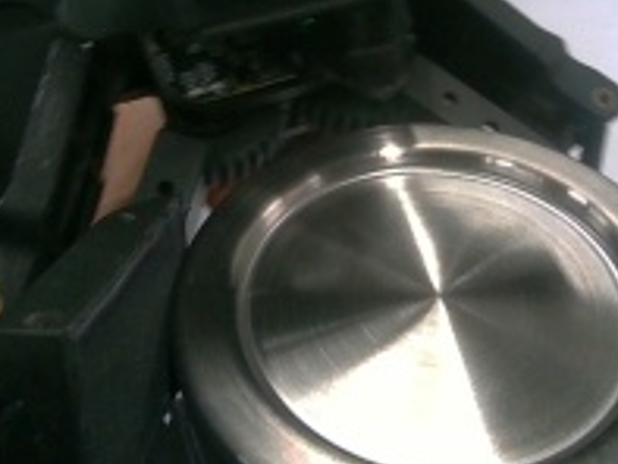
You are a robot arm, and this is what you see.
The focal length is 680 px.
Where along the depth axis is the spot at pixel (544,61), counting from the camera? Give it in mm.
approx. 129 millimeters
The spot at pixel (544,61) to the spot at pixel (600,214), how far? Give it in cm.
approx. 5.4 centimeters
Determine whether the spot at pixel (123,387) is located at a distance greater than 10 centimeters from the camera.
no
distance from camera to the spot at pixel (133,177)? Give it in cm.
approx. 13.1 centimeters
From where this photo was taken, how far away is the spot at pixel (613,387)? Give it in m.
approx. 0.072 meters
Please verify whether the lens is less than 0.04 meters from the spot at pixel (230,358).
no
